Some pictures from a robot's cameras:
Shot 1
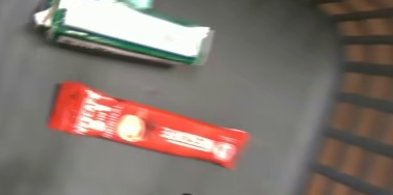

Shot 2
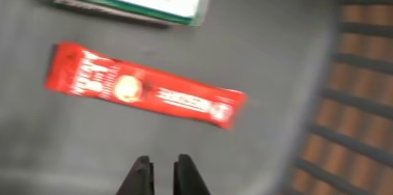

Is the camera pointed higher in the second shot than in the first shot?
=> No
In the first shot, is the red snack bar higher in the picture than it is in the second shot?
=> No
